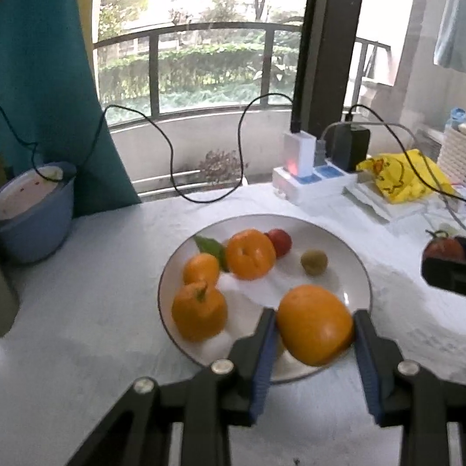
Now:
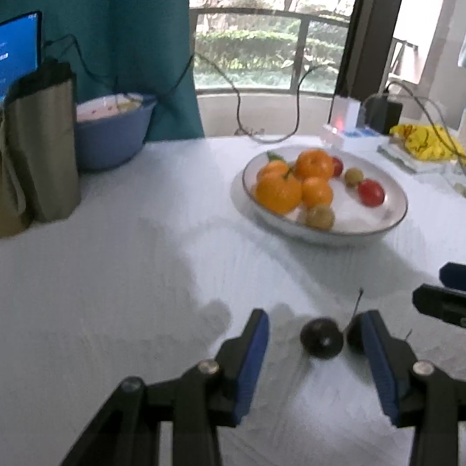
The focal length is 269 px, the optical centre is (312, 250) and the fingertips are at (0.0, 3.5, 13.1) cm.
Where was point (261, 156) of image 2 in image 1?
[190, 241]
